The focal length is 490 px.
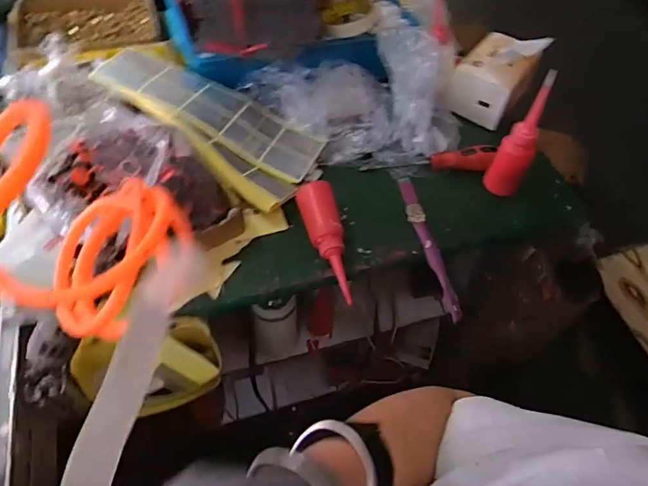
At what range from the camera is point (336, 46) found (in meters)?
0.739

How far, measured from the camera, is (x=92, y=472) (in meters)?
0.239

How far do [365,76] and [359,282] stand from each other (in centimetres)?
38.5

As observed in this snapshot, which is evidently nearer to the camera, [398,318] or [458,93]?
[458,93]

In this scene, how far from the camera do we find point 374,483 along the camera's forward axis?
0.920 feet

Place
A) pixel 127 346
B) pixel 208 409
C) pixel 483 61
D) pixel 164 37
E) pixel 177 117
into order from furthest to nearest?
1. pixel 208 409
2. pixel 164 37
3. pixel 483 61
4. pixel 177 117
5. pixel 127 346

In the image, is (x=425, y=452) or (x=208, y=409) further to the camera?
(x=208, y=409)

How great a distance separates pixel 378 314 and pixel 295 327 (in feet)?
0.570

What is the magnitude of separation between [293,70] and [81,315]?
530 millimetres

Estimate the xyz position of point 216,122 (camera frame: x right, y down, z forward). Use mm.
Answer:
(-144, -162, 651)

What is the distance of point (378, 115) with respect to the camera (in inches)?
27.35

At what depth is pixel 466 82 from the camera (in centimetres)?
73.7

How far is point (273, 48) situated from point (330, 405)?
0.842 meters

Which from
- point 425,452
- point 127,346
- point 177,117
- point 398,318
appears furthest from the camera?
point 398,318

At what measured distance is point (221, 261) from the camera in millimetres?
591

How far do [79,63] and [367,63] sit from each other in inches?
16.69

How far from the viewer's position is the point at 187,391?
626 millimetres

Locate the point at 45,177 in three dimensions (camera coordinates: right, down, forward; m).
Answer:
(-0.288, -0.068, 0.508)

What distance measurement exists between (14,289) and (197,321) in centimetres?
31.6

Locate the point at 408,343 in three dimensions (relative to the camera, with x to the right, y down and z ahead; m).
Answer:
(0.206, 0.244, 1.180)

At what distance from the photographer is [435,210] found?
75.0cm

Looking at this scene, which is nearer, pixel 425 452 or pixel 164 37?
pixel 425 452

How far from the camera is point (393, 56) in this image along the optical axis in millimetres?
695
